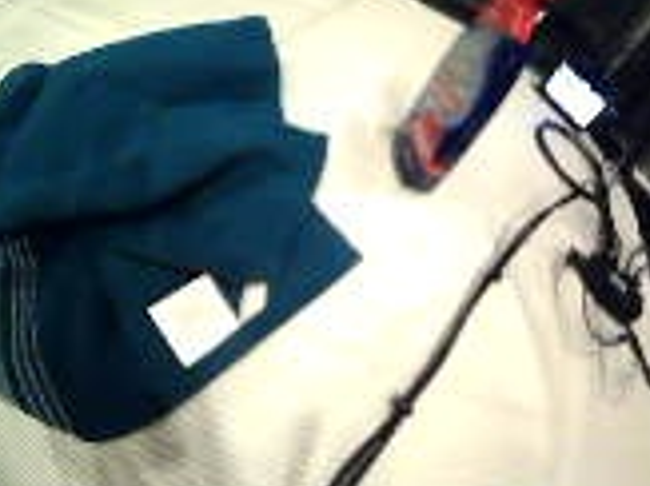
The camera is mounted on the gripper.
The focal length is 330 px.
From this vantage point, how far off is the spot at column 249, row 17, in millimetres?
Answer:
243 millimetres
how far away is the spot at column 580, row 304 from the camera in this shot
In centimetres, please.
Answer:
26.5 centimetres
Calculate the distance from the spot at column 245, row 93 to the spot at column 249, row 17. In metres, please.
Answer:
0.080 metres
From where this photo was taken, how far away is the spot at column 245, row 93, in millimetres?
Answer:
246 millimetres
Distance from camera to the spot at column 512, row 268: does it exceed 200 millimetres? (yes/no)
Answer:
Yes
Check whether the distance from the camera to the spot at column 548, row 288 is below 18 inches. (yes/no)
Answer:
Yes
